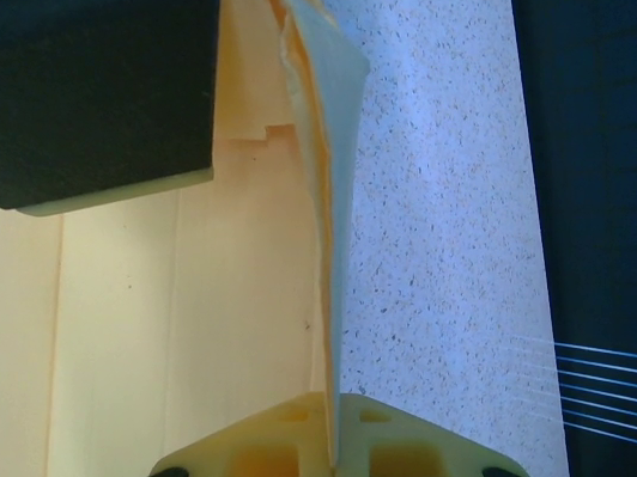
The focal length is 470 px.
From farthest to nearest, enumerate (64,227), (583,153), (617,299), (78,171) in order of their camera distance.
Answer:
(617,299), (583,153), (64,227), (78,171)

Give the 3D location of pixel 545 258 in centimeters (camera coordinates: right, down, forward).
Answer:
(23.8, 2.1, 48.6)

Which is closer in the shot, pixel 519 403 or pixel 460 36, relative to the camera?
pixel 460 36

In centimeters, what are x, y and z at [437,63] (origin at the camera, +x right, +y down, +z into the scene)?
(7.9, -11.6, 31.0)

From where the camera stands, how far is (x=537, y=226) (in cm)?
44.5

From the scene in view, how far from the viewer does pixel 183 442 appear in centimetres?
18.8

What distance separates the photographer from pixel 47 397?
0.512ft

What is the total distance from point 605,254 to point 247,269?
0.387 metres

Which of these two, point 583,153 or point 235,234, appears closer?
point 235,234

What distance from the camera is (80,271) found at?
0.161 meters

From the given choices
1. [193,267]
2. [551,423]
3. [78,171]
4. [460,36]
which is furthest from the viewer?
[551,423]

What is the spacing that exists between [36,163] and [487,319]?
36.1 cm

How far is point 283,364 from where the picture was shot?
22.1cm

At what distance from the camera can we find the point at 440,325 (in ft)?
1.053

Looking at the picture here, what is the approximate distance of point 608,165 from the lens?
41.2 cm

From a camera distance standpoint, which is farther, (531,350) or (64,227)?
(531,350)

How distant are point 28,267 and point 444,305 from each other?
25.5cm

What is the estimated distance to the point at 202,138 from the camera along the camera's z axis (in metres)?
0.073

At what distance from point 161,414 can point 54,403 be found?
39mm

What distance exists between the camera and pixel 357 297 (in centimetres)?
25.9

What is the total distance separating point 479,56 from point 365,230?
0.189m

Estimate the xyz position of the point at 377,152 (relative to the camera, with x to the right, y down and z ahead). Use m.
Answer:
(0.034, -0.049, 0.268)

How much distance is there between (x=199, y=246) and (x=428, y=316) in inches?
6.91
